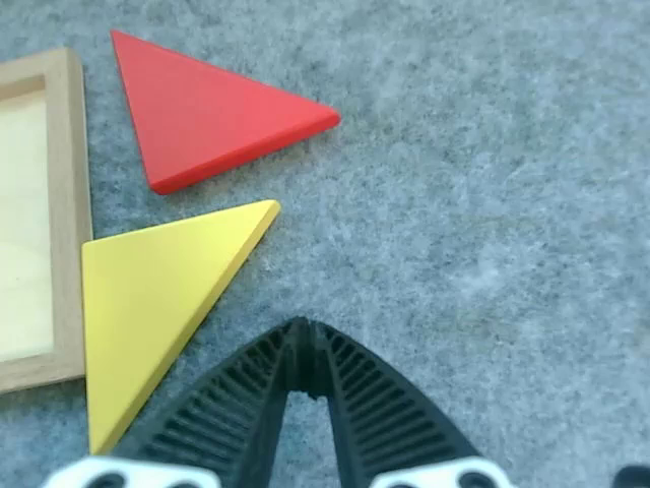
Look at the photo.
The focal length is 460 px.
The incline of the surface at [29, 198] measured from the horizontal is 1°.
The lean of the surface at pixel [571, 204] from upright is 90°.
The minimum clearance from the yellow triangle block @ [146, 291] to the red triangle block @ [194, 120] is 1.2 cm.
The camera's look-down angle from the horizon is 74°.
